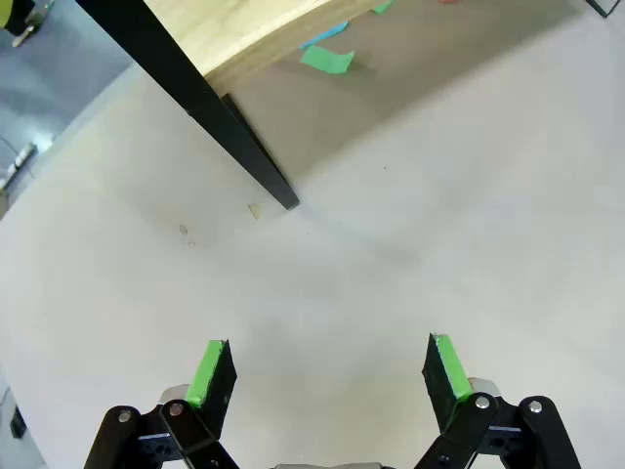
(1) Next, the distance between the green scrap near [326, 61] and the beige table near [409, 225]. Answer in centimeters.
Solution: 14.9 centimetres
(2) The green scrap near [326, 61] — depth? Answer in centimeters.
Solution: 26.4 centimetres
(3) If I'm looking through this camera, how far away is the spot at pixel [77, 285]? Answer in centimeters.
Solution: 27.1 centimetres
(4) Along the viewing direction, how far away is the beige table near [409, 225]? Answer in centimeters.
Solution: 23.7 centimetres
